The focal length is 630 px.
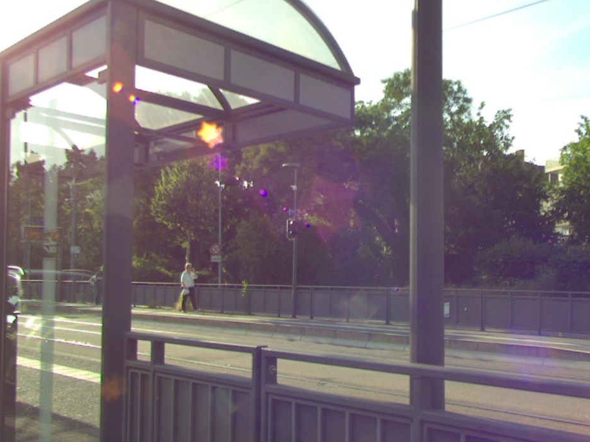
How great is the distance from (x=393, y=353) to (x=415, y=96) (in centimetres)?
1120

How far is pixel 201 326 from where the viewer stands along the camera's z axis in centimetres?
1775

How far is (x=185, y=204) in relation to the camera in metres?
22.4

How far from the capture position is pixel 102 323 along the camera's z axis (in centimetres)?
2149

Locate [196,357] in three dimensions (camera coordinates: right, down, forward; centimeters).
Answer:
(-186, 252, 1212)

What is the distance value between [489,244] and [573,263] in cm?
771

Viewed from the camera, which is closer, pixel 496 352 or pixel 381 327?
pixel 496 352

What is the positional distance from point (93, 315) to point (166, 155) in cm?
1734

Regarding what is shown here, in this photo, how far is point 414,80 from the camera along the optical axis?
74.5 inches

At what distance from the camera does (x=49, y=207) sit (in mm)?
3618

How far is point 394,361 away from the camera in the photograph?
37.9ft

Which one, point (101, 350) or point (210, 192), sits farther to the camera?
point (210, 192)

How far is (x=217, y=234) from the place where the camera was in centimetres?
4105

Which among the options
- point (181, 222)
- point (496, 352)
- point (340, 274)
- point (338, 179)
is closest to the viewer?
point (496, 352)

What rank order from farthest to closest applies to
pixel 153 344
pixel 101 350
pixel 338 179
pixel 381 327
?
pixel 338 179
pixel 381 327
pixel 153 344
pixel 101 350

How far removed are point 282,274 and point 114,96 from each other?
29.7 meters

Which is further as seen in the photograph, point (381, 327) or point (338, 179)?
point (338, 179)

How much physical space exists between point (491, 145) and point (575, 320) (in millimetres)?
27382

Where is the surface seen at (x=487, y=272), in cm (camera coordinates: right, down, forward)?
(855, 219, 2744)

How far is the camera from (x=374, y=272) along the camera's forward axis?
32115 millimetres

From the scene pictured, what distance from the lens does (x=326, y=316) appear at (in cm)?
1815

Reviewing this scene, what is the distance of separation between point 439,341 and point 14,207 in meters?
9.53

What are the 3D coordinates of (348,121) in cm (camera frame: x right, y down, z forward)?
(37, -67, 442)
